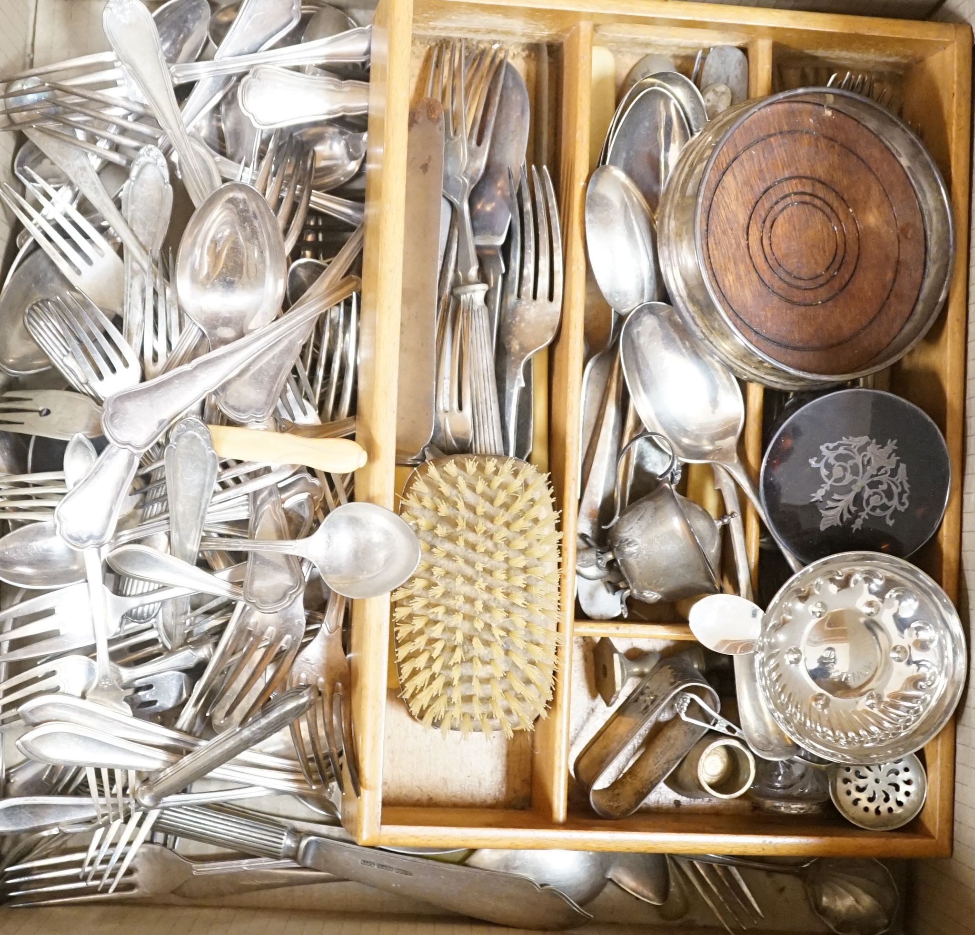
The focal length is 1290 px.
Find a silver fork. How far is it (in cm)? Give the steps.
Position in the image: (458, 194)
Edges: (455, 42), (484, 451)
Apparent size = sqrt((484 - 455)**2 + (451 - 42)**2) = 410 px
Physical size ~ 17.7 cm
Distance from the camera = focal length * physical size / apparent size = 1290 * 17.7 / 410 = 55.7 cm
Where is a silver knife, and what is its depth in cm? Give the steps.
Position in the image: (387, 869)
Edges: (162, 813), (589, 919)
Apparent size = sqrt((589 - 162)**2 + (919 - 813)**2) = 440 px
Physical size ~ 19.4 cm
Distance from the camera = focal length * physical size / apparent size = 1290 * 19.4 / 440 = 56.9 cm
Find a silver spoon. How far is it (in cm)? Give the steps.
Position in the image: (622, 294)
Edges: (611, 606), (622, 173)
Apparent size = sqrt((622 - 611)**2 + (606 - 173)**2) = 433 px
Physical size ~ 18.8 cm
Distance from the camera = focal length * physical size / apparent size = 1290 * 18.8 / 433 = 56.0 cm
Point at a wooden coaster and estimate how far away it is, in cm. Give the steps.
Position in the image: (811, 236)
Edges: (778, 100), (844, 372)
Apparent size = sqrt((844 - 778)**2 + (372 - 100)**2) = 280 px
Physical size ~ 11.9 cm
Distance from the camera = focal length * physical size / apparent size = 1290 * 11.9 / 280 = 54.8 cm
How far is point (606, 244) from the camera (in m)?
0.557
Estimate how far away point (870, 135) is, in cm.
55.0
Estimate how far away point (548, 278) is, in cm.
55.9
